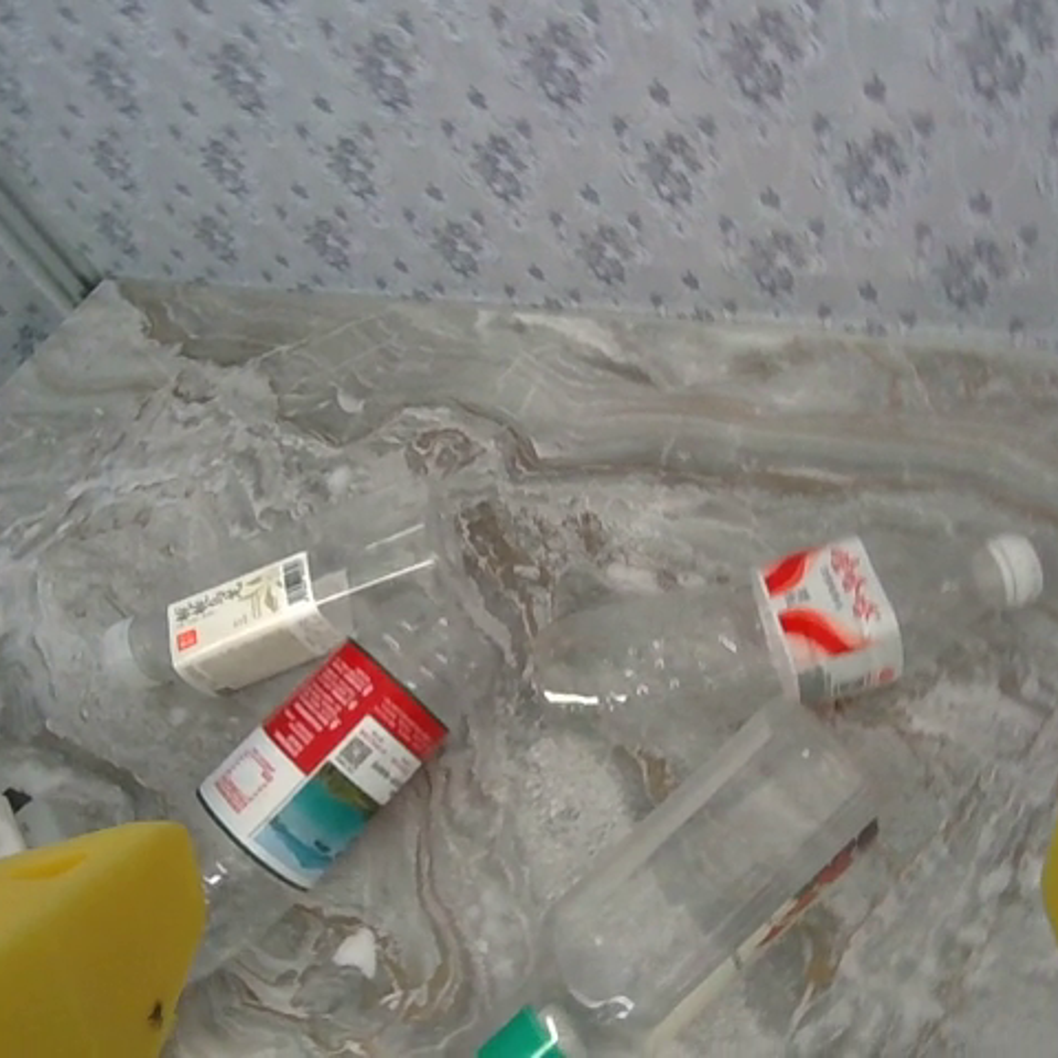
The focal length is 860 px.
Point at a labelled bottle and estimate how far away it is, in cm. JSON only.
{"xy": [270, 616], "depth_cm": 43.7}
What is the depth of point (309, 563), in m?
0.452
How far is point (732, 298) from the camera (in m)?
0.575
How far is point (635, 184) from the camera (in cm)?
52.7
